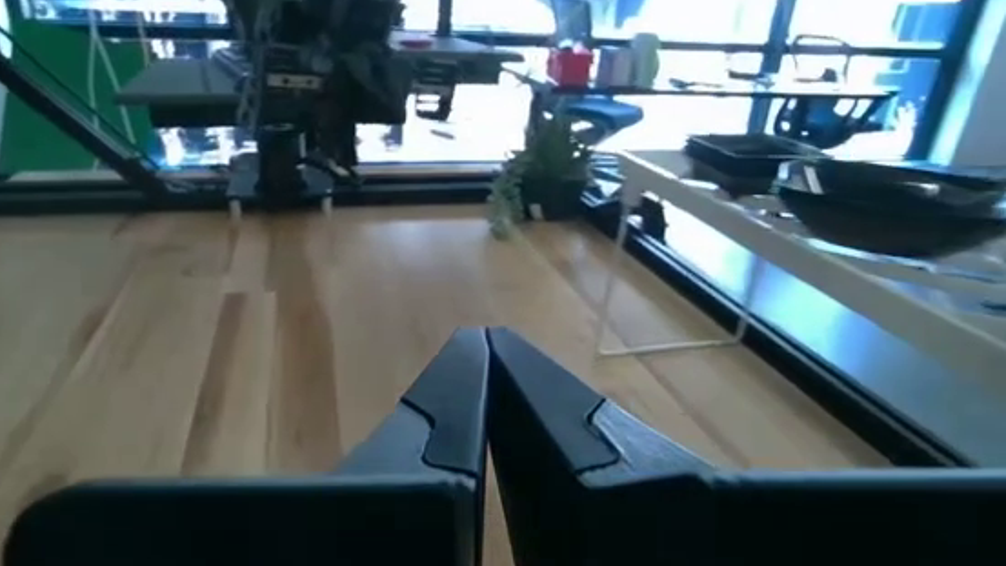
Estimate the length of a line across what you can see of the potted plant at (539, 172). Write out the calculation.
Actual span ≈ 11.6 cm
Edges: (494, 186), (590, 158)
Apparent span = √((590 − 494)² + (186 − 158)²) = 100 px
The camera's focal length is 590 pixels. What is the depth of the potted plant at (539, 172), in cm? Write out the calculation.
Distance from the camera = focal length × actual span / apparent span = 590 × 11.6 / 100 = 68.4 cm
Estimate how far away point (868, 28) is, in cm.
368.8
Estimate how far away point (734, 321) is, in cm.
48.4
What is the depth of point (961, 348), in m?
0.18
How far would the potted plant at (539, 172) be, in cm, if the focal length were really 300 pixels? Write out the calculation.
Distance from the camera = focal length × actual span / apparent span = 300 × 11.6 / 100 = 34.8 cm
